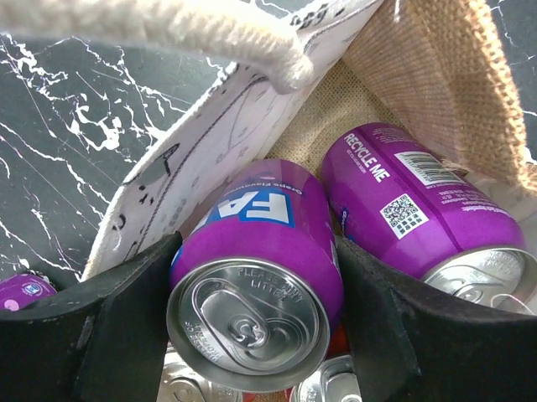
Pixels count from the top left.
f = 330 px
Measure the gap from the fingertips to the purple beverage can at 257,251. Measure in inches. about 1.9 inches
